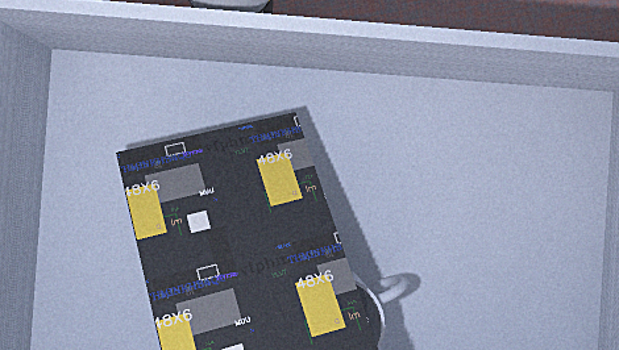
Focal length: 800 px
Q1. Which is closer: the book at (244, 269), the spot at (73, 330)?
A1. The book at (244, 269)

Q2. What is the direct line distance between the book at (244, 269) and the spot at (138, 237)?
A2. 93 mm

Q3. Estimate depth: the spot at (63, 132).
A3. 802 mm

